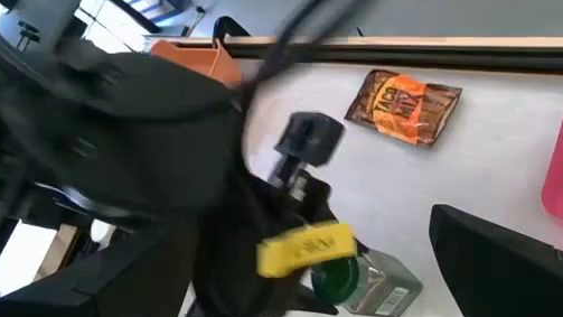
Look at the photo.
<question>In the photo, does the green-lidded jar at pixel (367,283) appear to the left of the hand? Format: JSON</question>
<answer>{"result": false}</answer>
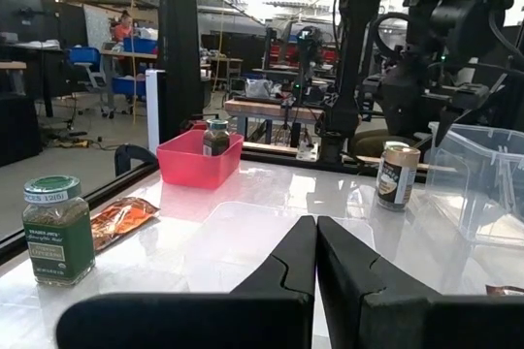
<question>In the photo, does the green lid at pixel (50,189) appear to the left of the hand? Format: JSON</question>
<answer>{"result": true}</answer>
